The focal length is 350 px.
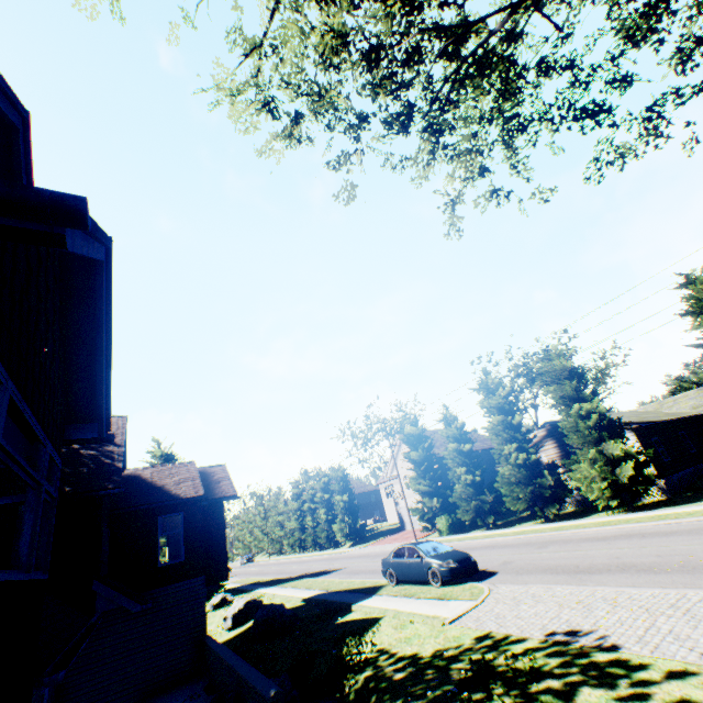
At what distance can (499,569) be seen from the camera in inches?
583

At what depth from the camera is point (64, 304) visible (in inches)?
211

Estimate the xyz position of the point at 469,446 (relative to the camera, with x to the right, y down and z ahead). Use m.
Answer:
(10.23, 8.23, 30.45)

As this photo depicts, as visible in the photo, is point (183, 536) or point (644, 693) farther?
point (183, 536)

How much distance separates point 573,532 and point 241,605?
61.1ft

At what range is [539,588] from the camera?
1102cm

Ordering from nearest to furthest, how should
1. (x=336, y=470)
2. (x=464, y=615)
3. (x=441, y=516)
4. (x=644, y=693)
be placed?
1. (x=644, y=693)
2. (x=464, y=615)
3. (x=441, y=516)
4. (x=336, y=470)

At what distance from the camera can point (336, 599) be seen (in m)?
16.6

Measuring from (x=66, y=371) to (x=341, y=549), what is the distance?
154ft

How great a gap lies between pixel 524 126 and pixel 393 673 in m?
14.4

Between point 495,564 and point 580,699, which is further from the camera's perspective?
point 495,564

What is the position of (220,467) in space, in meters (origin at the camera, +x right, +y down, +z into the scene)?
(-7.68, 6.78, 20.58)

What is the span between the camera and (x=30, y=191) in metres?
2.27

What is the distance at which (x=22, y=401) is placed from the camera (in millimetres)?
3539

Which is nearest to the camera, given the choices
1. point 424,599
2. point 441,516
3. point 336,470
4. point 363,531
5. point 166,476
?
point 424,599

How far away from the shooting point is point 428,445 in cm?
3569

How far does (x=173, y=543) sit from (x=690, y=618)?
22084mm

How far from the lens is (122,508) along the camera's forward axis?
15.6 m

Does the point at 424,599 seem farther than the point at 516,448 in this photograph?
No

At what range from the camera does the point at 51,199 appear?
2.32 m

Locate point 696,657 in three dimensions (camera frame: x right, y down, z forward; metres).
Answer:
(5.66, 5.01, 5.76)

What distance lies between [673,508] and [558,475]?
6.89 metres

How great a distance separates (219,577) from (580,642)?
15.2m
